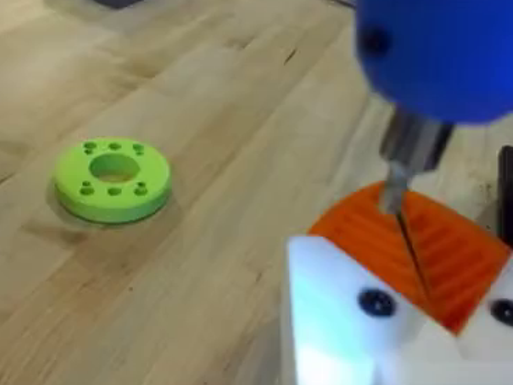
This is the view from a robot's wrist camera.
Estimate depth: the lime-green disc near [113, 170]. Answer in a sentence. The z-distance from the camera to the lime-green disc near [113, 170] is 41.2 cm.
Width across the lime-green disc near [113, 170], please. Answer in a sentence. A grasp on the lime-green disc near [113, 170] requires a jaw opening of about 8.4 cm.
